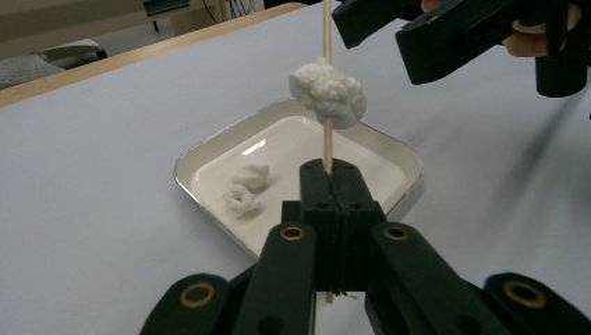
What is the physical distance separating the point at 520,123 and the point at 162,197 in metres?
0.340

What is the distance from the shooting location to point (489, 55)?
0.416 m

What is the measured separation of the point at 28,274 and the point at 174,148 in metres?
0.131

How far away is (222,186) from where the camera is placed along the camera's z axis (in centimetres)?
23.3

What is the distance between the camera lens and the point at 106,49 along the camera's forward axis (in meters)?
1.791

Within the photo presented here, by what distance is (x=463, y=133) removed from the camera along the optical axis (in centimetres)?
28.6

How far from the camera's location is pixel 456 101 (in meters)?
0.329

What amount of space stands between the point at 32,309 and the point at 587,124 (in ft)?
1.541

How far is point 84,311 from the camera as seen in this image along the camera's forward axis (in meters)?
0.167

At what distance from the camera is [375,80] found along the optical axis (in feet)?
1.188

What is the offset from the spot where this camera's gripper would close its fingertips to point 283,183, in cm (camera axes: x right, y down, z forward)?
(-1.9, 0.6, 12.3)

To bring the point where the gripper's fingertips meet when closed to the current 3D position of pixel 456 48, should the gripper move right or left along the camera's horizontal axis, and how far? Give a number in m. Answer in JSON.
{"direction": "right", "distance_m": 0.048}

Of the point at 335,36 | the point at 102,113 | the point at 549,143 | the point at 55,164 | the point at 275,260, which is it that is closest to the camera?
the point at 275,260

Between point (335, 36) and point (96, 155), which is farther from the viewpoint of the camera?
point (335, 36)

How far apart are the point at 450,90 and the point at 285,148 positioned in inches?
8.54

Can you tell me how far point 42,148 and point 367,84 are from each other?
334 millimetres

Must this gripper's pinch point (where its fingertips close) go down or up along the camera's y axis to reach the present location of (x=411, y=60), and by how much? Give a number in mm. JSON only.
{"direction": "up", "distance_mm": 46}

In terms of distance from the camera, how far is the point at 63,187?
0.235m

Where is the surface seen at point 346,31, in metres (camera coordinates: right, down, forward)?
(0.031, -0.080, 0.178)

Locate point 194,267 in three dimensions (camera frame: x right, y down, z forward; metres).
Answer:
(-0.062, 0.062, 0.186)

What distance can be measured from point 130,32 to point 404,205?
7.637ft

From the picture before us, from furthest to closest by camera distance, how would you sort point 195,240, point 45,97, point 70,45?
point 70,45 > point 45,97 > point 195,240

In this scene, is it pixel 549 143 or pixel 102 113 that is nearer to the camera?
pixel 549 143

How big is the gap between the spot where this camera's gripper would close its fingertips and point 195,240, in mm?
124

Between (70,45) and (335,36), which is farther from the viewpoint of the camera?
(70,45)

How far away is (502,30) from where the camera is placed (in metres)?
0.108

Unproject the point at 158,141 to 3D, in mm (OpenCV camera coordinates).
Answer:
(-125, -23, 276)
